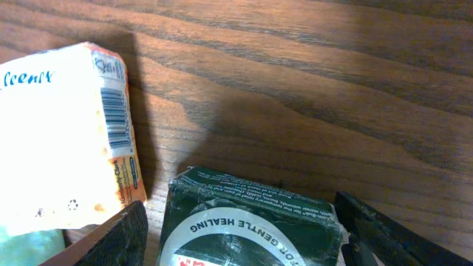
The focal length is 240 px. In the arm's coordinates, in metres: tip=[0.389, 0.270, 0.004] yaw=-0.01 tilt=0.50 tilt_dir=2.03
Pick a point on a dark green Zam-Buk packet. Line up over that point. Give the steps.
Dark green Zam-Buk packet: at (240, 222)
Where the gripper would land: (233, 220)
Gap right in the image: about 0.006 m
Gap up in the image: about 0.005 m
Image right, in the arm's axes = (cos(yaw), sin(yaw)) = (cos(-0.01), sin(-0.01)) = (1.000, -0.010)
Image up, in the arm's axes = (-sin(yaw), cos(yaw)) = (0.010, 1.000)
Move = gap right * image right + gap up * image up = 0.006 * (1.000, -0.010) + 0.005 * (0.010, 1.000) = (0.006, 0.005) m
Goal = tip + move = (0.389, 0.270) + (0.006, 0.005) = (0.395, 0.275) m
Length of the move = sqrt(0.006^2 + 0.005^2) = 0.008 m
Lined up to begin with (within 0.02 m)? 0.008 < 0.02, so yes
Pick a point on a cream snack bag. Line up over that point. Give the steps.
Cream snack bag: at (71, 180)
Where the gripper would land: (233, 220)
Gap right in the image: about -0.059 m
Gap up in the image: about 0.015 m
Image right, in the arm's axes = (cos(yaw), sin(yaw)) = (cos(-0.01), sin(-0.01)) = (1.000, -0.010)
Image up, in the arm's axes = (-sin(yaw), cos(yaw)) = (0.010, 1.000)
Move = gap right * image right + gap up * image up = -0.059 * (1.000, -0.010) + 0.015 * (0.010, 1.000) = (-0.059, 0.016) m
Goal = tip + move = (0.389, 0.270) + (-0.059, 0.016) = (0.330, 0.286) m
Length of the move = sqrt((-0.059)^2 + 0.016^2) = 0.061 m
Lined up to begin with (within 0.02 m)? 0.061 >= 0.02, so no
